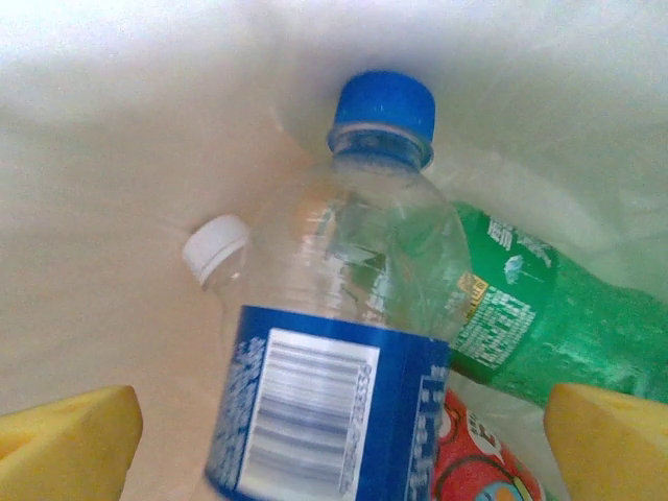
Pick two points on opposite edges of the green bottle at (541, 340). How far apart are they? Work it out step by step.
True size: about 5.3 cm
Edges: (514, 396), (580, 265)
Size in the image = sqrt((580 - 514)^2 + (396 - 265)^2) = 147 px
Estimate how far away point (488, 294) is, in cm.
13.4
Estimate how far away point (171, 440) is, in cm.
22.2
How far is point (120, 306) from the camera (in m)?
0.21
